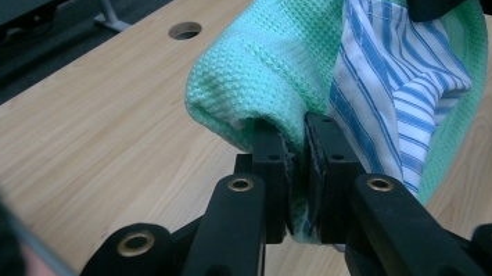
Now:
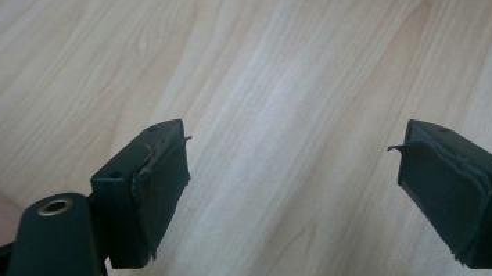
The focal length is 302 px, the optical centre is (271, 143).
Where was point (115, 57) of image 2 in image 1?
hidden
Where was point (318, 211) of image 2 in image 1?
out of view
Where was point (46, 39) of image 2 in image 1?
[155, 172]
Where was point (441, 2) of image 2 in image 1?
[457, 211]
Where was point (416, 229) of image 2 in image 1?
out of view
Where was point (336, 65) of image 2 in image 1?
hidden
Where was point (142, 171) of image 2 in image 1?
on the gripper
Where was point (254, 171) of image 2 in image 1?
out of view
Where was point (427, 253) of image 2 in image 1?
out of view
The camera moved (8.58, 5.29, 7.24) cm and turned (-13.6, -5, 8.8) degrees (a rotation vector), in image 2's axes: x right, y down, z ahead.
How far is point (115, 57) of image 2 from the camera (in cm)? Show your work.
Match in image 1: hidden, so can't triangulate
Depth by eye: about 20.5 cm
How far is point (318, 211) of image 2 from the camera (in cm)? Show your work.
Match in image 1: out of view, so can't triangulate
Depth by eye: about 13.7 cm
